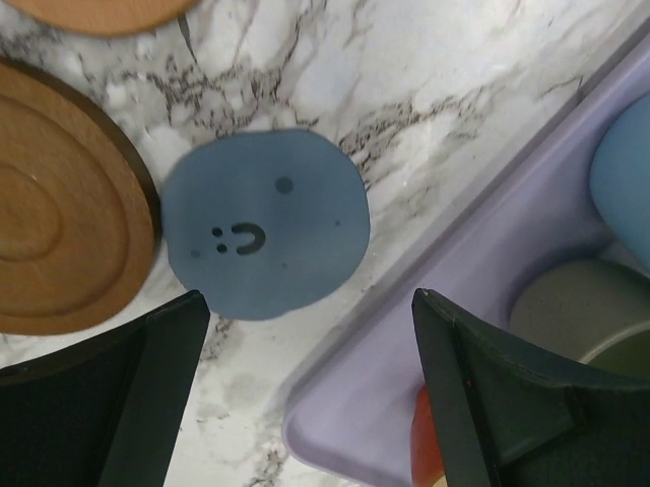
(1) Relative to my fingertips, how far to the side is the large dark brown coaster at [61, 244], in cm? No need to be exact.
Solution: Left: 10 cm
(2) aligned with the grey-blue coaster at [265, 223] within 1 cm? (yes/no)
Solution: No
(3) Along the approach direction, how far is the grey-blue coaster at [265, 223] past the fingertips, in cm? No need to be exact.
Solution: 3 cm
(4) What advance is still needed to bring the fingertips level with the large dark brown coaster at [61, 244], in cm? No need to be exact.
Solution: 2 cm
